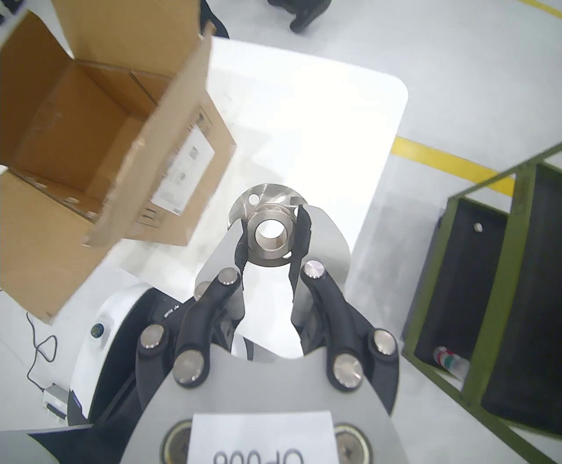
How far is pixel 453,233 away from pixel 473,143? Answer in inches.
About 23.8 in.

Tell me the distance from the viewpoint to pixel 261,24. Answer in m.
Roughly 1.376 m from the viewpoint.

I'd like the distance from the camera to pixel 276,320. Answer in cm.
Looks like 37.2 cm.

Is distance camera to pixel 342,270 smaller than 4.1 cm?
No.

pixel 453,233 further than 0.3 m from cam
Yes.

